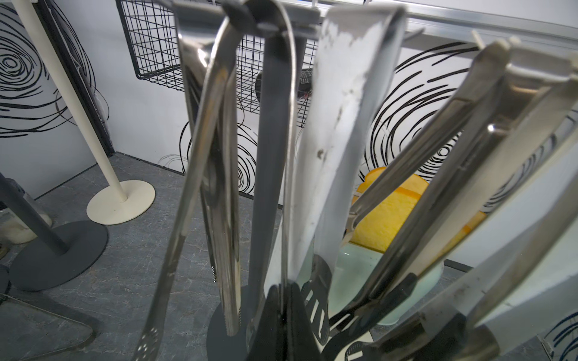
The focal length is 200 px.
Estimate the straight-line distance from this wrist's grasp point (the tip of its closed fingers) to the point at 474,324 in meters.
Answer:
0.103

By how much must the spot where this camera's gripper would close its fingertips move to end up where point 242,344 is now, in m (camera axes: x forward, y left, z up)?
(0.232, 0.066, -0.198)

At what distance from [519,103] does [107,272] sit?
1.830ft

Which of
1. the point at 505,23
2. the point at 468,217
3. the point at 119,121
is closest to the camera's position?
the point at 468,217

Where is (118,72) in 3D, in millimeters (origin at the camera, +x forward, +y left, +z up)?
(515, 419, 256)

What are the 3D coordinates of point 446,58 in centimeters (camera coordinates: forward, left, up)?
(31.0, -25.2, 17.5)

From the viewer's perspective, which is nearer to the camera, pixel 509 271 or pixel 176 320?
pixel 509 271

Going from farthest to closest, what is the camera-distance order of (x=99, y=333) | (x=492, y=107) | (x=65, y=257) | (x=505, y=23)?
(x=65, y=257) → (x=99, y=333) → (x=505, y=23) → (x=492, y=107)

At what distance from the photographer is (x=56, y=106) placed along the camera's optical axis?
1.728 feet

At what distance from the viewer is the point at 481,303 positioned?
0.102 meters

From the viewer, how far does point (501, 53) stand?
0.077 meters

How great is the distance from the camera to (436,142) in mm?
110

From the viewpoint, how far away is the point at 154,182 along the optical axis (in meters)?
0.563

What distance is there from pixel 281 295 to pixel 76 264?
504mm

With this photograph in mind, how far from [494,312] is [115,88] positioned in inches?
30.28

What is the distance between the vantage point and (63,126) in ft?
1.806

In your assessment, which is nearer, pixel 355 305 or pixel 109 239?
pixel 355 305

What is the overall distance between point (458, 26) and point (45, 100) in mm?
861

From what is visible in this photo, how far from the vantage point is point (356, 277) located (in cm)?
30.1

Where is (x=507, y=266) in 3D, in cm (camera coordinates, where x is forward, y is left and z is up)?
(9.3, -10.3, -3.7)

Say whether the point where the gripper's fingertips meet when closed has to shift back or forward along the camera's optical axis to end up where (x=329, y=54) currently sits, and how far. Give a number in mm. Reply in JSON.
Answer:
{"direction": "back", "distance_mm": 34}

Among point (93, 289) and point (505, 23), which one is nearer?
point (505, 23)

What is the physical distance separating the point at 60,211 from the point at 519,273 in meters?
0.722

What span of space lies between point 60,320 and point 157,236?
0.569 ft

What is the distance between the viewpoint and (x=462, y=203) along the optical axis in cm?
10.1

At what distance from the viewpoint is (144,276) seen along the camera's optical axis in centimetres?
38.5

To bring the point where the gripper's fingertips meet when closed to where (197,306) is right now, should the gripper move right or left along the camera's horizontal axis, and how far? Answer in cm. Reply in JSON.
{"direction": "left", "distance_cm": 15.4}
